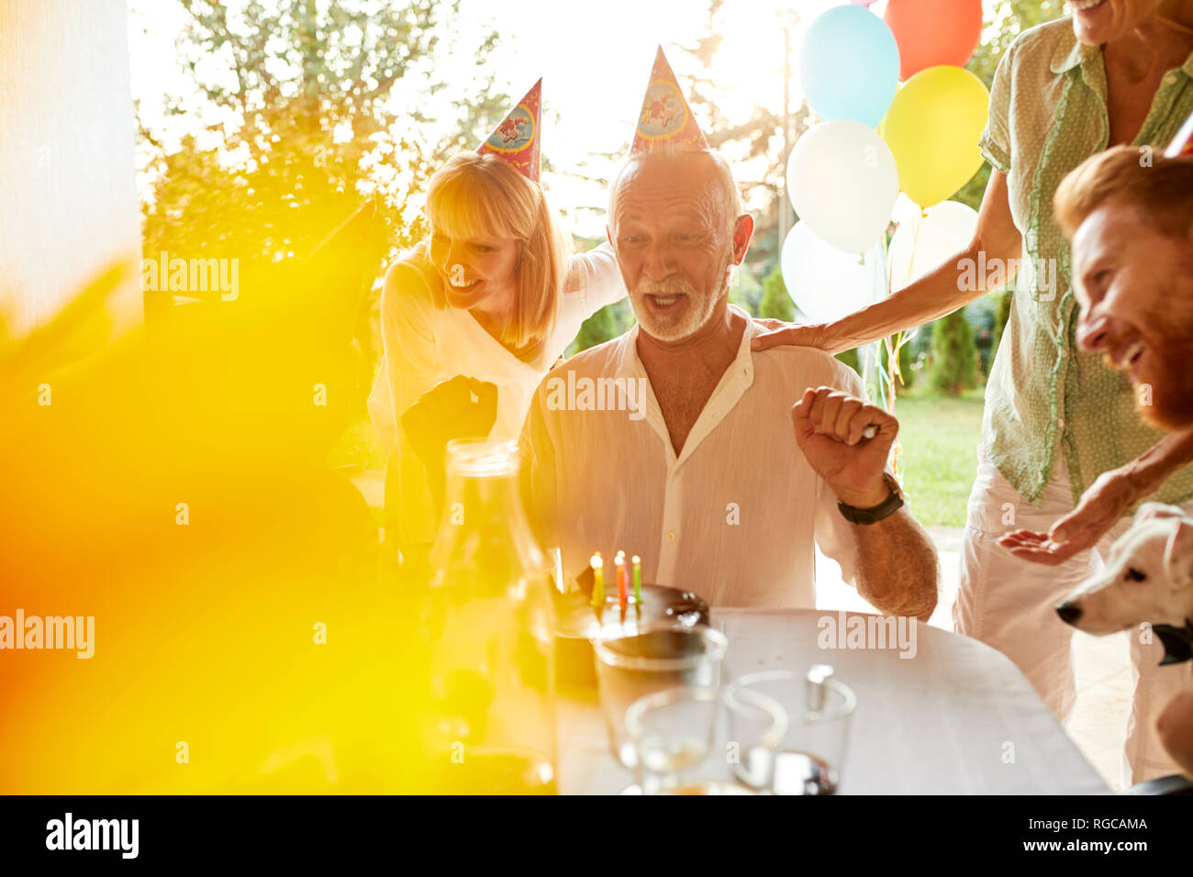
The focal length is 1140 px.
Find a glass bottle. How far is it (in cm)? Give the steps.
Position in the image: (489, 634)
Edge pixels: (482, 440), (494, 792)
Apparent size = sqrt((494 - 482)**2 + (792 - 440)**2) = 352 px
True size ~ 29.2 cm
Distance = focal length * true size / apparent size = 1140 * 29.2 / 352 = 94.6 cm
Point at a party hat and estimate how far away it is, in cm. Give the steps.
Position in the image: (666, 114)
Edge pixels: (659, 47), (669, 146)
Apparent size = sqrt((669 - 659)**2 + (146 - 47)**2) = 100 px
True size ~ 14.7 cm
Distance = focal length * true size / apparent size = 1140 * 14.7 / 100 = 167.6 cm
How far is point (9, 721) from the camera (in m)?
1.097
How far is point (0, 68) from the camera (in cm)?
125.5
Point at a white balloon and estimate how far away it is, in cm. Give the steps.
Position in the image: (843, 183)
Edge pixels: (828, 122), (860, 252)
Apparent size = sqrt((860 - 828)**2 + (252 - 122)**2) = 134 px
True size ~ 28.8 cm
Distance = focal length * true size / apparent size = 1140 * 28.8 / 134 = 245.0 cm
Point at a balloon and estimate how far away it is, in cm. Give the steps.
Position in the image: (937, 131)
Edge pixels: (919, 205), (949, 67)
Apparent size = sqrt((949 - 919)**2 + (205 - 67)**2) = 141 px
True size ~ 29.3 cm
Distance = focal length * true size / apparent size = 1140 * 29.3 / 141 = 236.9 cm
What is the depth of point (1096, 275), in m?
0.943
